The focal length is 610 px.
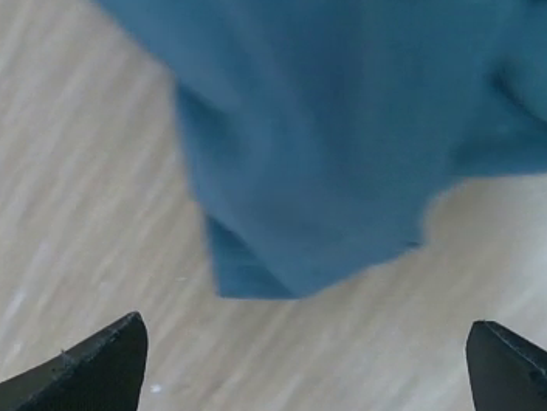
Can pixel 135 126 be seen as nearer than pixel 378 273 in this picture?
No

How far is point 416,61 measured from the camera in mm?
198

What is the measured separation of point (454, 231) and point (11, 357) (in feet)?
0.756

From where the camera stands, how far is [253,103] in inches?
8.64

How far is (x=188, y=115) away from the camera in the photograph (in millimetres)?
237

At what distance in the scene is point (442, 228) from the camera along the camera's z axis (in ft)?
0.803

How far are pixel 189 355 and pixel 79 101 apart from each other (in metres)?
0.128

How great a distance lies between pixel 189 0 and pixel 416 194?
0.105 metres

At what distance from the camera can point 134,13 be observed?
0.234m

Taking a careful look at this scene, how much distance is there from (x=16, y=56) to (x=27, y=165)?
5.0 cm

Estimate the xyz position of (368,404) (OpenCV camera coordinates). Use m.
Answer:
(0.042, 0.088, 0.261)

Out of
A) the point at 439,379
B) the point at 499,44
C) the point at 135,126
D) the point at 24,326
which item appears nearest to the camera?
the point at 499,44

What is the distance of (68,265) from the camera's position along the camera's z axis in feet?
0.989

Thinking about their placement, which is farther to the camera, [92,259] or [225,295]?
[92,259]

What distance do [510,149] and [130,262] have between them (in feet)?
0.580

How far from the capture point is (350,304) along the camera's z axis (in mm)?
259

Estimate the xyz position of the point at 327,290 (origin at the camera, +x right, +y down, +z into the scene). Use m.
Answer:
(0.024, 0.037, 0.262)

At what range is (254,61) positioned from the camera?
0.216 metres

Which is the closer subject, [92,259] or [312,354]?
[312,354]

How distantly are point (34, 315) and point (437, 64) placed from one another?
0.752 ft

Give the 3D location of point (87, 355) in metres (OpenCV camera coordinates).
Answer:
(-0.035, 0.029, 0.117)

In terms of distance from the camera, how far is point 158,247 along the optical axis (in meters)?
0.285

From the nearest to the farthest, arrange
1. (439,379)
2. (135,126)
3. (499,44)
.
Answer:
(499,44) < (439,379) < (135,126)
